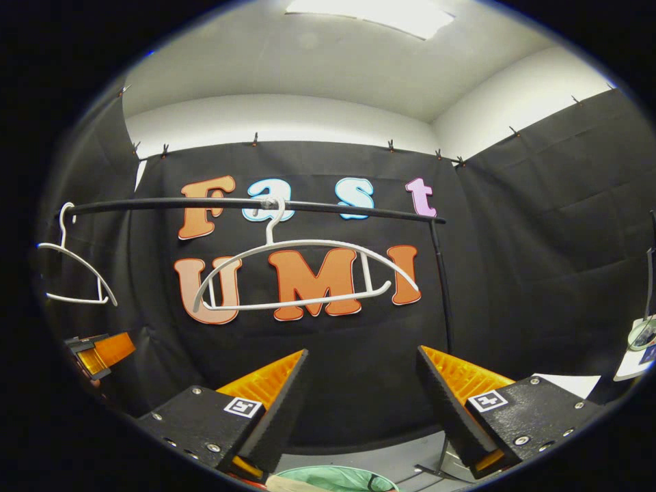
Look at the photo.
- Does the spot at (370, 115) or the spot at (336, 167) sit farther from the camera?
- the spot at (370, 115)
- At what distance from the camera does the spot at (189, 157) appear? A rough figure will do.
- 3ft, roughly.
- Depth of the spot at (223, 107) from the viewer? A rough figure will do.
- Maybe 5ft.
